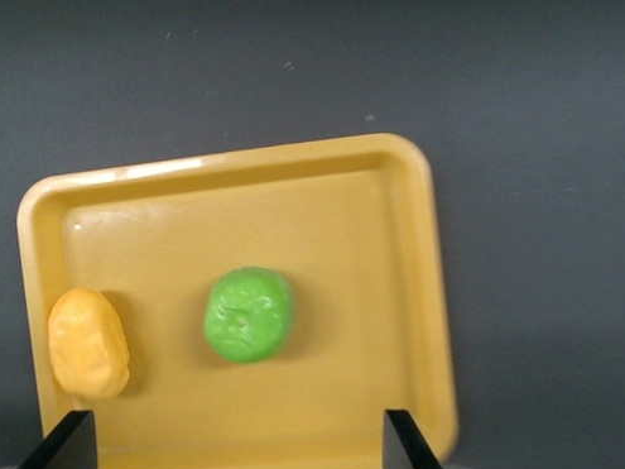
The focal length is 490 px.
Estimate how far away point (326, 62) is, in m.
0.396
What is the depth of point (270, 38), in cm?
39.8
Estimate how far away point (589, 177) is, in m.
0.386
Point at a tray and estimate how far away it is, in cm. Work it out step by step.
Position in the image: (336, 214)
Edge pixels: (33, 346), (443, 296)
Size in pixels = sqrt((443 - 33)^2 + (346 - 296)^2) = 413 px
Real size: about 31.8 cm
Depth = focal length * real size / size in pixels = 490 * 31.8 / 413 = 37.7 cm
